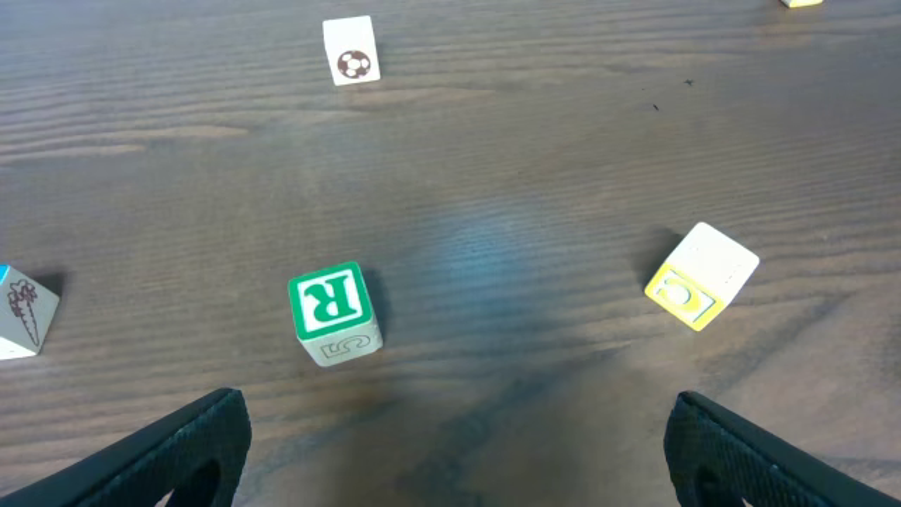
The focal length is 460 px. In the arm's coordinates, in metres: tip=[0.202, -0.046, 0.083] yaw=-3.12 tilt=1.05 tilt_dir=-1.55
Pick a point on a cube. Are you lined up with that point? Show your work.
Cube: pixel (30, 303)
Where the gripper would land if lowered vertically: (451, 482)
Offset right in the picture ≈ -0.190 m
Offset up in the picture ≈ 0.069 m
Picture right, in the arm's axes = (cos(yaw), sin(yaw)) = (cos(-3.12), sin(-3.12)) = (-1.000, -0.022)
Picture up, in the arm's axes = (-sin(yaw), cos(yaw)) = (0.022, -1.000)
Move = offset right * picture right + offset up * picture up = -0.190 * (-1.000, -0.022) + 0.069 * (0.022, -1.000) = (0.192, -0.065) m
New position = tip + move = (0.202, -0.046) + (0.192, -0.065) = (0.394, -0.111) m
Length of the move = sqrt(0.192^2 + (-0.065)^2) = 0.203 m
Lined up (within 0.02 m)? 0.203 >= 0.02, so no
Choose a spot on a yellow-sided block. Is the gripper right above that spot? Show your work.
Yellow-sided block: pixel (690, 302)
Where the gripper would land if lowered vertically: (451, 482)
Offset right in the picture ≈ 0.104 m
Offset up in the picture ≈ 0.069 m
Picture right, in the arm's axes = (cos(yaw), sin(yaw)) = (cos(-3.12), sin(-3.12)) = (-1.000, -0.022)
Picture up, in the arm's axes = (-sin(yaw), cos(yaw)) = (0.022, -1.000)
Move = offset right * picture right + offset up * picture up = 0.104 * (-1.000, -0.022) + 0.069 * (0.022, -1.000) = (-0.102, -0.071) m
New position = tip + move = (0.202, -0.046) + (-0.102, -0.071) = (0.100, -0.117) m
Length of the move = sqrt((-0.102)^2 + (-0.071)^2) = 0.124 m
Lined up (within 0.02 m)? 0.124 >= 0.02, so no
